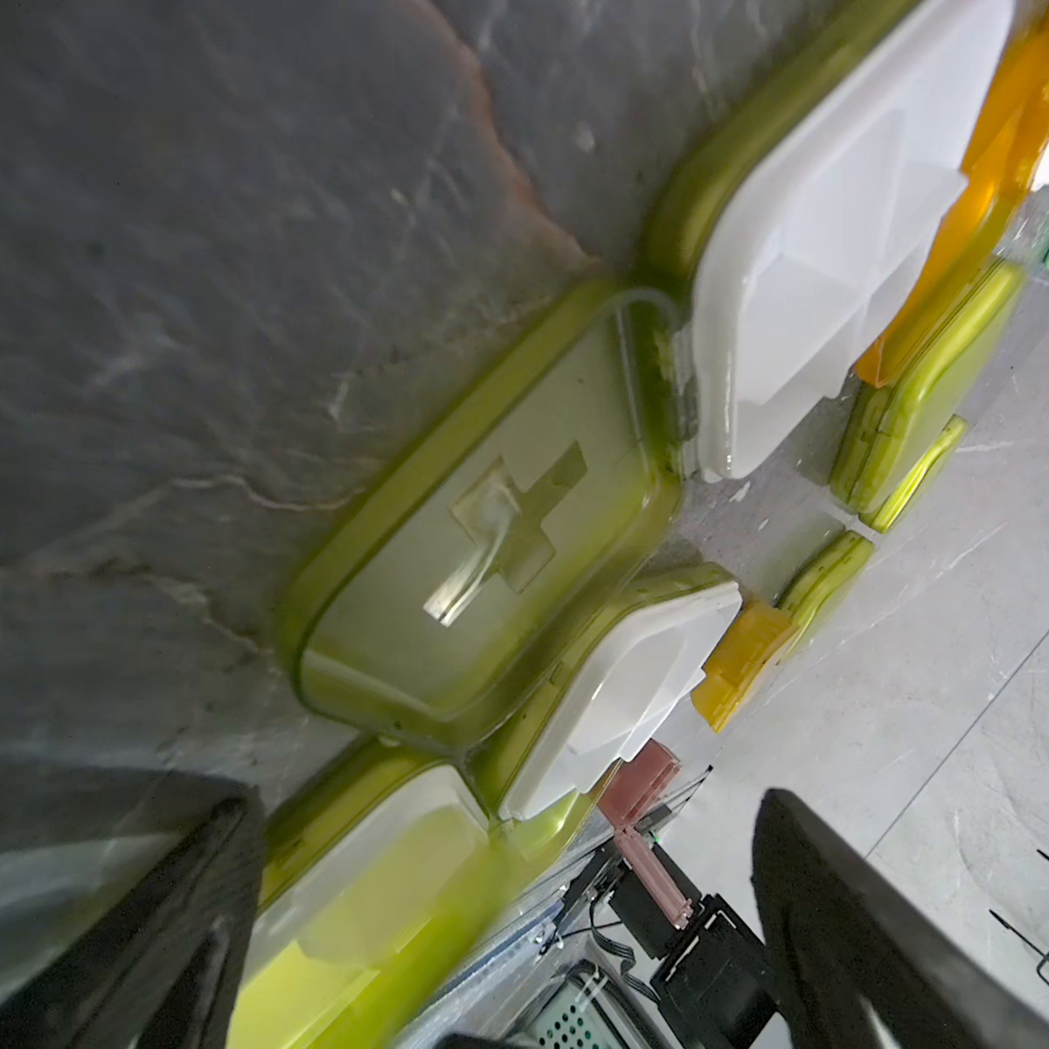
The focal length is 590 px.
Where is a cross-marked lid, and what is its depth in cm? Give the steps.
Location: (520, 515)
Edges: (338, 719), (639, 376)
Size in the image = √((639 − 338)² + (719 − 376)²) = 456 px
Physical size ≈ 6.9 cm
Depth = focal length × physical size ÷ size in the image = 590 × 6.9 ÷ 456 = 8.9 cm
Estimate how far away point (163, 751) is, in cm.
7.5
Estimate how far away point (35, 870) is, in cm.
7.2
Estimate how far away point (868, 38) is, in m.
0.08
